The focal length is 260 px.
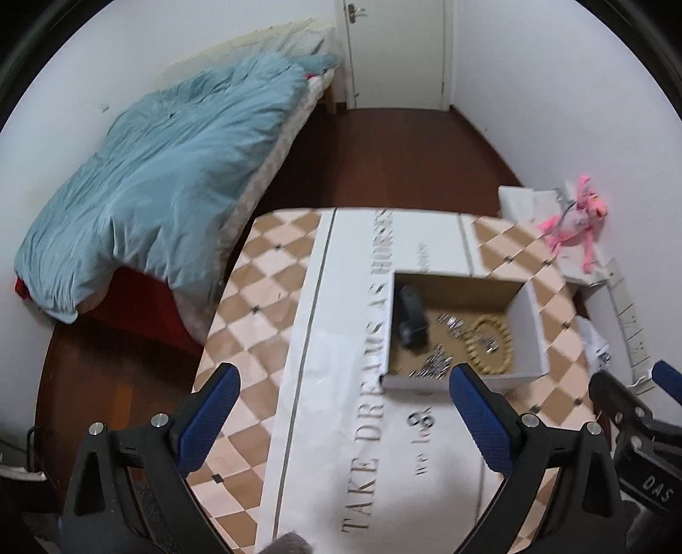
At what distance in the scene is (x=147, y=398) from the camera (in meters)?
0.714

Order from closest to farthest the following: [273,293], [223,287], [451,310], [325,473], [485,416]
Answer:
[485,416], [325,473], [451,310], [273,293], [223,287]

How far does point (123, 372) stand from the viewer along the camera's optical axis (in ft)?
2.522

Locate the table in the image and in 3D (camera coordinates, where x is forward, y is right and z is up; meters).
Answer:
[264,290], at (0.383, -0.116, -0.001)

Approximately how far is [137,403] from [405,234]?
107.3cm

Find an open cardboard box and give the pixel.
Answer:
(531, 324)

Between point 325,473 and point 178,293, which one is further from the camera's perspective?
point 178,293

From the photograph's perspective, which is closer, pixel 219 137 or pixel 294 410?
pixel 294 410

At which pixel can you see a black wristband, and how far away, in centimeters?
(411, 318), 28.1 centimeters

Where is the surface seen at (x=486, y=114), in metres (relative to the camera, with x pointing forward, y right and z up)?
(1.265, 0.965, 1.175)

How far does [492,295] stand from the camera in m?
0.298

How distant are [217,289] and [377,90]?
226.9 centimetres

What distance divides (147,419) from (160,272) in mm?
729

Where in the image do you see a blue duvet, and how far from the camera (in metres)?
[162,171], 0.358 metres

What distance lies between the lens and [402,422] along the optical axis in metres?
0.263

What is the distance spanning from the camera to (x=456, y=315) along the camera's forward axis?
328mm

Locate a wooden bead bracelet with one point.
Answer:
[488,343]

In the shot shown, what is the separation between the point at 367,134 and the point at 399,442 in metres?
1.862

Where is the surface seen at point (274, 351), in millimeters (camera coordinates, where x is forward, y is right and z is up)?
(326, -88, -81)

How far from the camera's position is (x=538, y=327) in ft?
0.757

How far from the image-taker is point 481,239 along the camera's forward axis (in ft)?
1.310

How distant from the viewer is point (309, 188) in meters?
1.261
